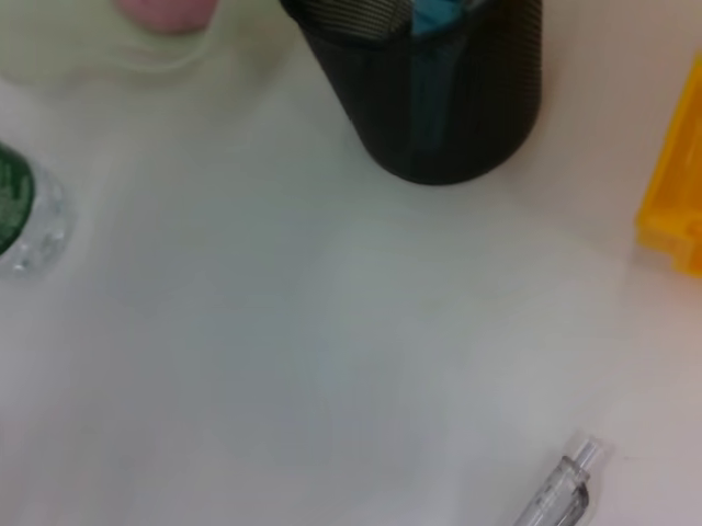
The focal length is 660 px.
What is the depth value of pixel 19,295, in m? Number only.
0.315
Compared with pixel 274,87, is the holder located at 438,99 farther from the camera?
no
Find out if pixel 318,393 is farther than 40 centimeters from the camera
no
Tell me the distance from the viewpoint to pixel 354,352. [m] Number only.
0.264
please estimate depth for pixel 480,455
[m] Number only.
0.241
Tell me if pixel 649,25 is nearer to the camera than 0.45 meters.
yes
